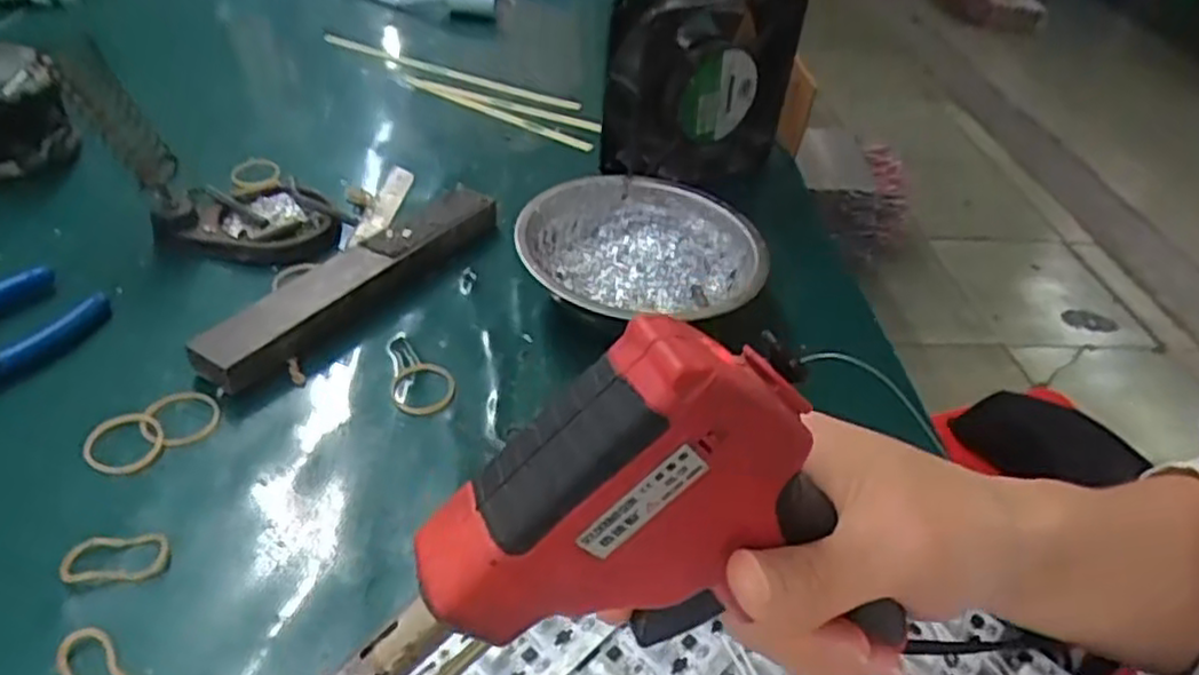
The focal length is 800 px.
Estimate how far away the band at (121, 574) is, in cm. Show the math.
Opposite edges: (60, 562), (171, 556)
Real size: about 4.0 cm
Size in pixels = sqrt((171 - 60)^2 + (562 - 556)^2) = 111 px
Distance from the camera = focal length * real size / size in pixels = 800 * 4.0 / 111 = 28.8 cm
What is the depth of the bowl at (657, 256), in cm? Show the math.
Opposite edges: (514, 248), (767, 248)
Real size: about 14.1 cm
Size in pixels = 767 - 514 = 253 px
Distance from the camera = focal length * real size / size in pixels = 800 * 14.1 / 253 = 44.6 cm
